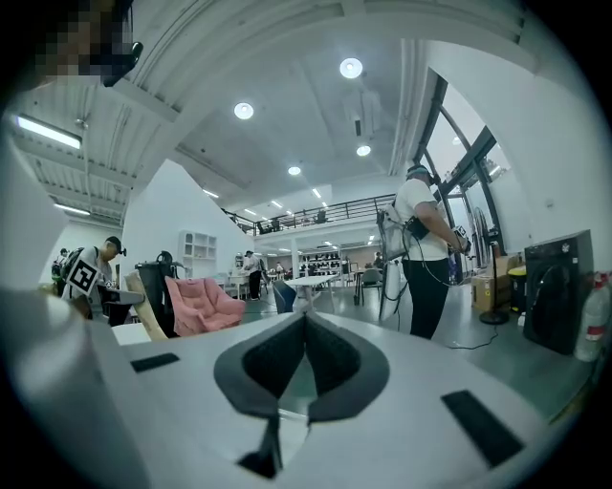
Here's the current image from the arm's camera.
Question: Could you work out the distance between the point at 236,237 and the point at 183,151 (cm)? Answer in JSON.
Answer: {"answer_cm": 430.7}

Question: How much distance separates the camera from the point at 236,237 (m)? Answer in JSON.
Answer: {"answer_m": 4.523}

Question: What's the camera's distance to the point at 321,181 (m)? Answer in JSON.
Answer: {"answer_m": 6.554}

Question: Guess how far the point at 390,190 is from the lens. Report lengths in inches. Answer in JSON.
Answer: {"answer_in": 212.6}

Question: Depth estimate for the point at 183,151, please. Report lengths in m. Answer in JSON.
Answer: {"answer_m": 4.090}

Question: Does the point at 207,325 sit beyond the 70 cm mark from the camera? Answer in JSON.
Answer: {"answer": true}

